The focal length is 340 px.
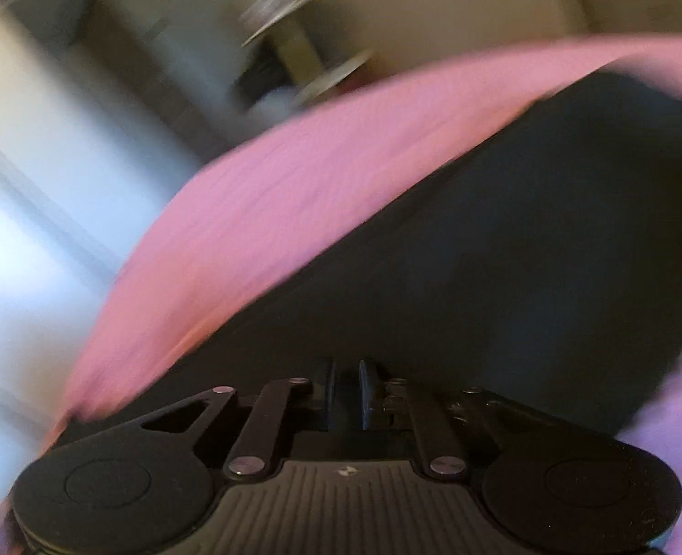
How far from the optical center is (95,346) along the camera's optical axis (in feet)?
1.743

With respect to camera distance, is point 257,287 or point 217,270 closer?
point 257,287

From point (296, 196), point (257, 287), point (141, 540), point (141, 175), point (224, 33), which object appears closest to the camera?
point (141, 540)

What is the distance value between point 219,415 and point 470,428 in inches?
2.37

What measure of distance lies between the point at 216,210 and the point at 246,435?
1.474 feet

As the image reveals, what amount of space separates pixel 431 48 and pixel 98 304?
204.2 centimetres

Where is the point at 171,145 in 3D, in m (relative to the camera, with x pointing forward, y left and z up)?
(2.740, 1.590, 1.240)

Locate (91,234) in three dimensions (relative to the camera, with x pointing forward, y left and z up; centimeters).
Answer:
(121.0, 111.1, 20.0)

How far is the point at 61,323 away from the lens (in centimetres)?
109.4

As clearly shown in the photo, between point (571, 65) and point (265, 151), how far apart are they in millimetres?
438

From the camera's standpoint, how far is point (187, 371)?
222 mm

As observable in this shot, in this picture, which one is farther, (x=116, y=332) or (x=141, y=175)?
(x=141, y=175)

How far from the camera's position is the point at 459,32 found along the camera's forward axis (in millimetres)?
1310

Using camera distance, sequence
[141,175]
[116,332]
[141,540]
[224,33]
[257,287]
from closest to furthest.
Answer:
1. [141,540]
2. [257,287]
3. [116,332]
4. [141,175]
5. [224,33]

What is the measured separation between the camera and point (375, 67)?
1.614m

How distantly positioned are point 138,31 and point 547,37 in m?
2.827

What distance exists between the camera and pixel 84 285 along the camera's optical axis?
3.893 ft

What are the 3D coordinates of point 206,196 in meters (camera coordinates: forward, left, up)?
(0.551, 0.235, 0.142)

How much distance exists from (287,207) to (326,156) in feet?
0.240

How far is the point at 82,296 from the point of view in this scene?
117.9 centimetres

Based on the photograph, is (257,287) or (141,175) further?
(141,175)

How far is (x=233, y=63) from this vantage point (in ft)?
6.436

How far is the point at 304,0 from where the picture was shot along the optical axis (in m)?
1.176
